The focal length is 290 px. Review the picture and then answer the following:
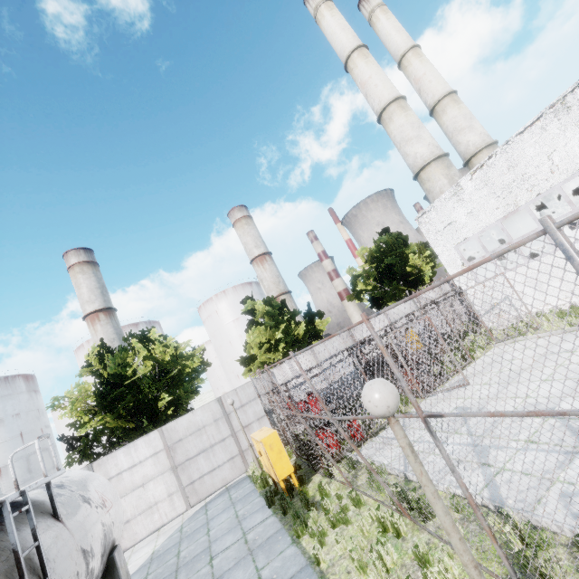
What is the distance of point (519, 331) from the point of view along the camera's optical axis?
1374 centimetres

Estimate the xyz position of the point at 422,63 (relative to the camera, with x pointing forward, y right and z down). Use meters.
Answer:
(27.50, 12.68, -21.44)

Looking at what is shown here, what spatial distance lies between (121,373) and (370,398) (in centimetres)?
1815

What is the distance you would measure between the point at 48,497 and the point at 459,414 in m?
8.18

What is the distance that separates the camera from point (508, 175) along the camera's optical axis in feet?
43.4

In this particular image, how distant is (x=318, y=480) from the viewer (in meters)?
9.42

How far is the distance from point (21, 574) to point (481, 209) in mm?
18960

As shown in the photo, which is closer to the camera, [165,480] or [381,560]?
[381,560]

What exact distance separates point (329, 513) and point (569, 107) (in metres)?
16.0

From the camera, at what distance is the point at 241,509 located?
33.5 ft

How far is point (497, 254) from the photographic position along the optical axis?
2656mm

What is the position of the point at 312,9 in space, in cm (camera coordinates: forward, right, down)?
(2719, 217, -2630)

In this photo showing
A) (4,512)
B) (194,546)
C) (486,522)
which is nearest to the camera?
(486,522)

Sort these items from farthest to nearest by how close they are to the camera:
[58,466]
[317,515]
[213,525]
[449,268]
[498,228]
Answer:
[498,228], [449,268], [213,525], [317,515], [58,466]

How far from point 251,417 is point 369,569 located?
10256mm

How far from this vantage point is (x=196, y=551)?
29.2ft

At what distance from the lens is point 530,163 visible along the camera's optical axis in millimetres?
12430

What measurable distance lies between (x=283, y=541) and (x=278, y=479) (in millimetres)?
1728

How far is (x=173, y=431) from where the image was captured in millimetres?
13539

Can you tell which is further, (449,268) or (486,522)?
(449,268)

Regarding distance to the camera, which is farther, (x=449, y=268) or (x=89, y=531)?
(x=449, y=268)

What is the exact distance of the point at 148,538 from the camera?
11883mm

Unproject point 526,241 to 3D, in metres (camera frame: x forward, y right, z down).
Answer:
(2.45, 2.00, -0.41)
